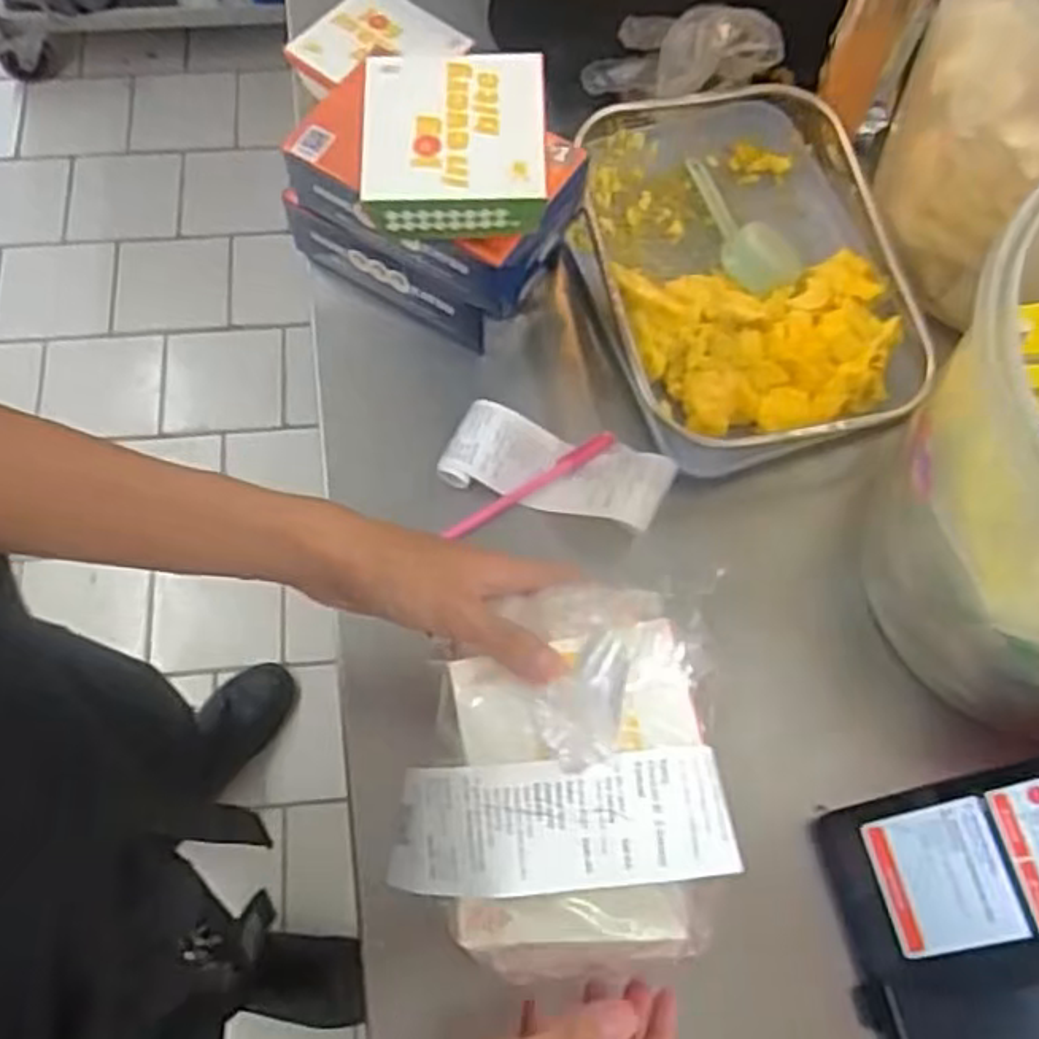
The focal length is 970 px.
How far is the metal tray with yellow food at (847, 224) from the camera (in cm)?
71.5
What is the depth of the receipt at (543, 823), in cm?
44.7
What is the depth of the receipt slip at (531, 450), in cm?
66.4
